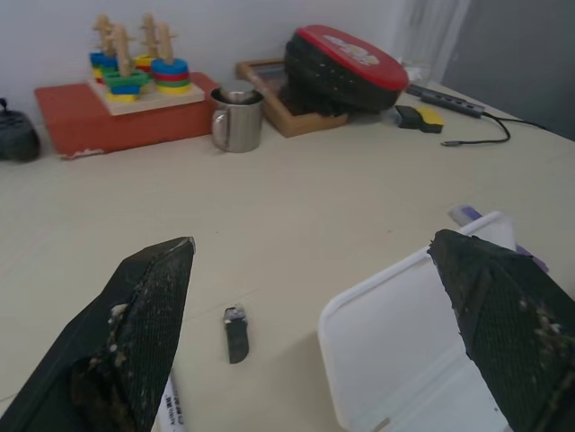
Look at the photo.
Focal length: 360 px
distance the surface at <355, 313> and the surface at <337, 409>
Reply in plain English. 57 mm
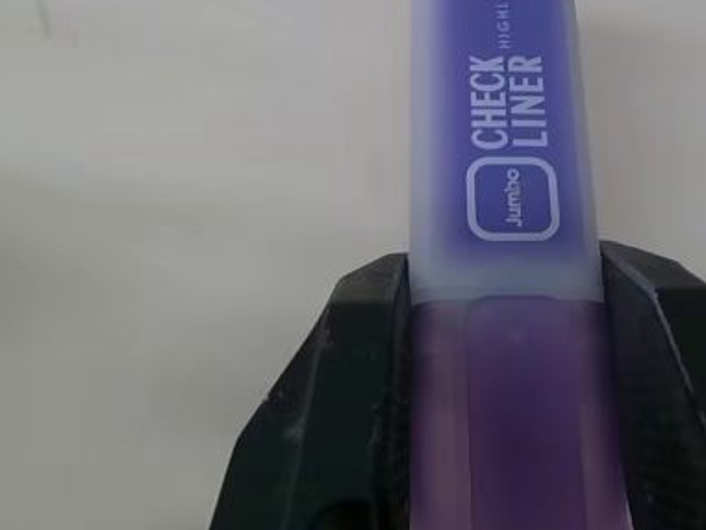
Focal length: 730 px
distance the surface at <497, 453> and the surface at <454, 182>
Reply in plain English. 33 mm
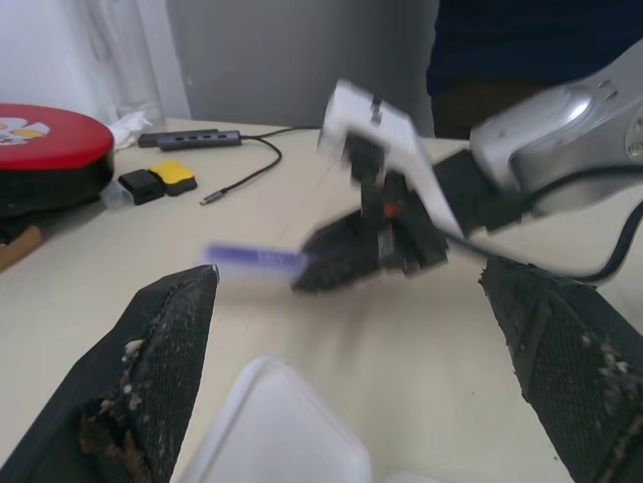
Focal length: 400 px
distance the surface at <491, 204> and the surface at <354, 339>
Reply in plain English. 124 mm
